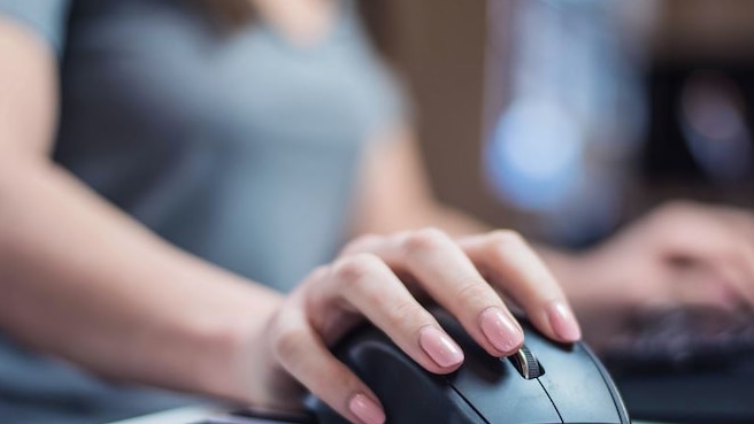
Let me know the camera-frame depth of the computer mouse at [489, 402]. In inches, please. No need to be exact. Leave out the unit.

19

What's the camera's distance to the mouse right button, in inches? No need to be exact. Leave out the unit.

20

